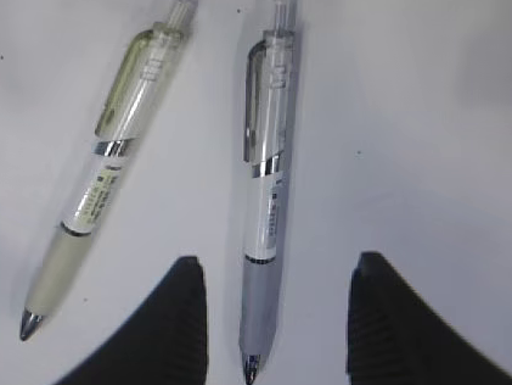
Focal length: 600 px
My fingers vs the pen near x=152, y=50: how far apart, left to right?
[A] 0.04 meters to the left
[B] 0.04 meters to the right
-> [A]
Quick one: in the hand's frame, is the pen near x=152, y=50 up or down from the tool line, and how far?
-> 0.02 meters up
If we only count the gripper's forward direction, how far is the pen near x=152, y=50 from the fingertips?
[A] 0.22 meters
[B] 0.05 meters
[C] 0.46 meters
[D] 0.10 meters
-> [D]
